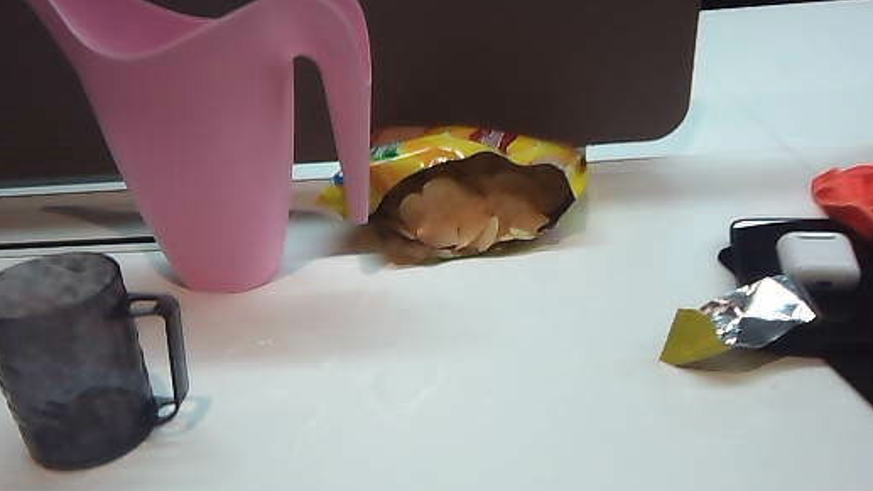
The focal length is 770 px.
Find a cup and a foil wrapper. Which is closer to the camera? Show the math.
Cup: pixel (68, 361), depth ≈ 39.3 cm
Foil wrapper: pixel (742, 321), depth ≈ 44.8 cm
Compare the depths: 39.3 < 44.8
Closer to the camera: cup
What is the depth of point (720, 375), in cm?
44.6
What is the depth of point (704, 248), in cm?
58.9
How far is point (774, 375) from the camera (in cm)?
44.2
